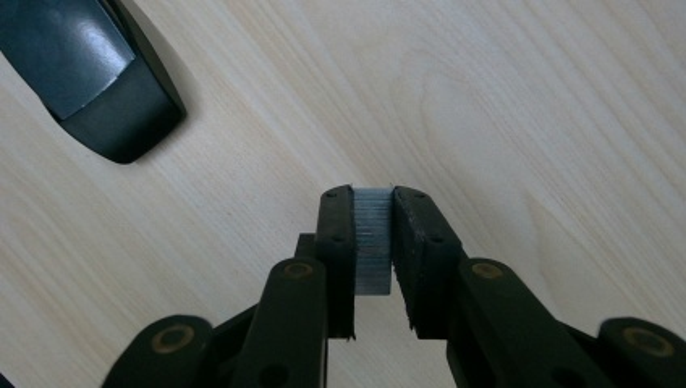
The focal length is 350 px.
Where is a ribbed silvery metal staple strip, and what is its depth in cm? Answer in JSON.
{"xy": [372, 238], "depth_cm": 11.1}
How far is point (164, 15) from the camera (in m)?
0.154
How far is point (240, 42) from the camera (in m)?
0.154
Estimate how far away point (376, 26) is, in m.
0.151
